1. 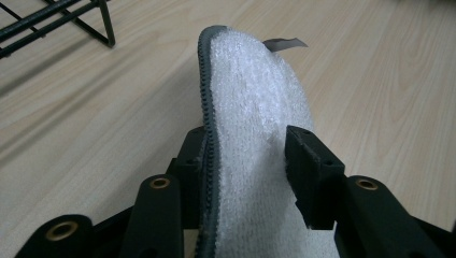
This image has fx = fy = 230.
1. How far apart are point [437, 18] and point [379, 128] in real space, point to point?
20.9 centimeters
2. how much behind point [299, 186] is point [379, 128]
9.6 centimeters
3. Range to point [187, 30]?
18.3 centimeters
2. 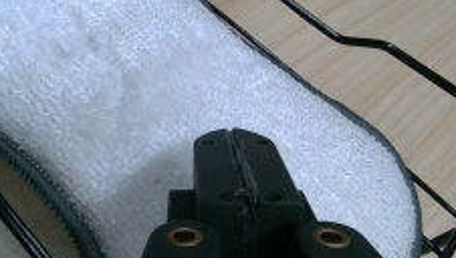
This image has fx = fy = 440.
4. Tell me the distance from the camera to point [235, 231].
7.9 centimeters
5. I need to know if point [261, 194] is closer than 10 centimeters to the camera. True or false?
true
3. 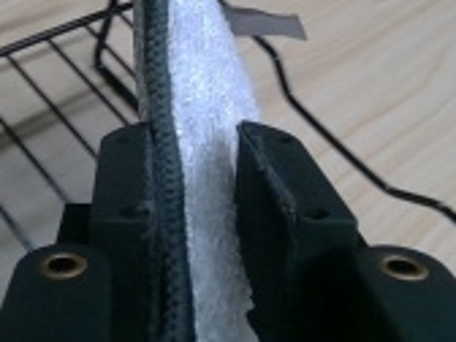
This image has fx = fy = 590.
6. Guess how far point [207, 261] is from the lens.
9.1 centimeters
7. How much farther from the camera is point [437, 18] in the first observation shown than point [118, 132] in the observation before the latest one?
15.4 centimeters
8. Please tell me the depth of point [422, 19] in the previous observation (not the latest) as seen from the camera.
26.5 centimeters
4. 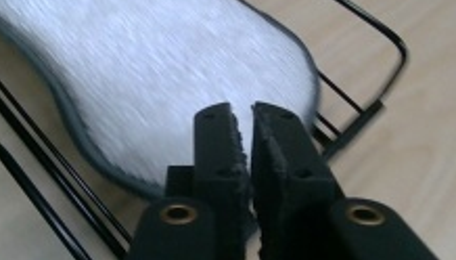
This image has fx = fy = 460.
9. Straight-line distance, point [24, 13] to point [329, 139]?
14.3 centimeters
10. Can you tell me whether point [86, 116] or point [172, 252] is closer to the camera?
point [172, 252]
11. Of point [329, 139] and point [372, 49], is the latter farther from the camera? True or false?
true
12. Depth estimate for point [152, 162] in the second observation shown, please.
11.6 centimeters
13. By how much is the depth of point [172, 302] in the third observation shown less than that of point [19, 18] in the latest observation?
7.3 centimeters
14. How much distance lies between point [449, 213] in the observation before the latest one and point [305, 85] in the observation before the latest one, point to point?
8.7 centimeters
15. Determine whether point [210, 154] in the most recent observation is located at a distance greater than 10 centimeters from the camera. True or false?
false
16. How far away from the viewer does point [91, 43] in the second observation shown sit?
13.5 centimeters
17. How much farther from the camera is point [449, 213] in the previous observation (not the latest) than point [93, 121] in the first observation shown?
14.7 centimeters
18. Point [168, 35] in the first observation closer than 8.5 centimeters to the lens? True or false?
false
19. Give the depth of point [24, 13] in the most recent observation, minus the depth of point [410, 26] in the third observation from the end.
-10.0 centimeters
